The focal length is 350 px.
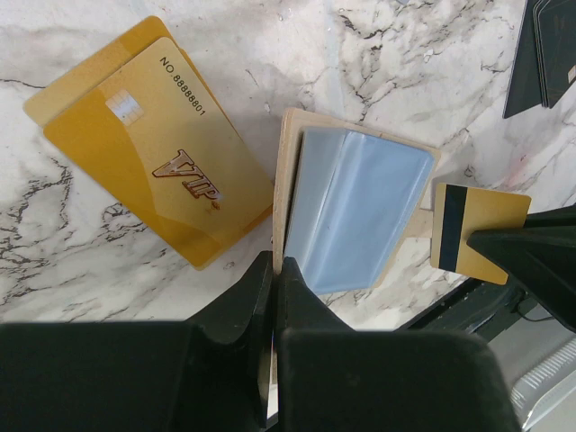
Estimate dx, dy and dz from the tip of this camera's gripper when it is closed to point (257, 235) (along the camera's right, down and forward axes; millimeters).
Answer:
(-10, -11, 34)

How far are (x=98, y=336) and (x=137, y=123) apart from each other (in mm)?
113

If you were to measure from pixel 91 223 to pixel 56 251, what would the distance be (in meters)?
0.02

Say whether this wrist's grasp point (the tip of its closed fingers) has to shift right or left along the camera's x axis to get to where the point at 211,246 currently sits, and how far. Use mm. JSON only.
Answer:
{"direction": "left", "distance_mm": 32}

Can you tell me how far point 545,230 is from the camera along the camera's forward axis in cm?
20.0

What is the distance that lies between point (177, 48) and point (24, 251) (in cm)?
9.4

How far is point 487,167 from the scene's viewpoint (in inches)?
10.46

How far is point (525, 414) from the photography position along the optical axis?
58.3 centimetres

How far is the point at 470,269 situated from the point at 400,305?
0.06 metres

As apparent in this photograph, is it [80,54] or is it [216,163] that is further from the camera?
[216,163]

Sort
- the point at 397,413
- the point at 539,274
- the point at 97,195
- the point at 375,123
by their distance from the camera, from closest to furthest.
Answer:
the point at 397,413, the point at 97,195, the point at 375,123, the point at 539,274

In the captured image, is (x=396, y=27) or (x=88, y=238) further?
(x=396, y=27)

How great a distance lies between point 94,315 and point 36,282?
0.095 feet

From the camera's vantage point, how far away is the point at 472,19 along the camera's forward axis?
193 mm

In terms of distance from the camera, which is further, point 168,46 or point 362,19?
point 362,19

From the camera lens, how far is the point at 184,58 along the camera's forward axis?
128 mm

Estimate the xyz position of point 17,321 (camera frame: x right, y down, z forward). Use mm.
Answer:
(-110, 41, 140)

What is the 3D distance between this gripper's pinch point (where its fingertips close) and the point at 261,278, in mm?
38

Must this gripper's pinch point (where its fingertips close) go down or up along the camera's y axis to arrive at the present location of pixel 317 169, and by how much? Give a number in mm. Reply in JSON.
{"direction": "up", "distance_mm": 43}

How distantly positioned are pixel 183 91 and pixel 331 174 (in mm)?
79

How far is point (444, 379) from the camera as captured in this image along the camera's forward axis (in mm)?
30

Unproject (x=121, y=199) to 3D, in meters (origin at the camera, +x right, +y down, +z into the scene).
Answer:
(-0.067, -0.008, 0.138)

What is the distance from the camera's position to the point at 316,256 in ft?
0.64

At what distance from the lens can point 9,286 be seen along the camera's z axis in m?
0.13

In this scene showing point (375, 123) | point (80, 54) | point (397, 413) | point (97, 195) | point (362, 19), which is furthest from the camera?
point (375, 123)

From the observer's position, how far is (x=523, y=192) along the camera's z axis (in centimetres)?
31.3

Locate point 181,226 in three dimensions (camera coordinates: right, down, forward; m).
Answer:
(-0.048, 0.003, 0.156)
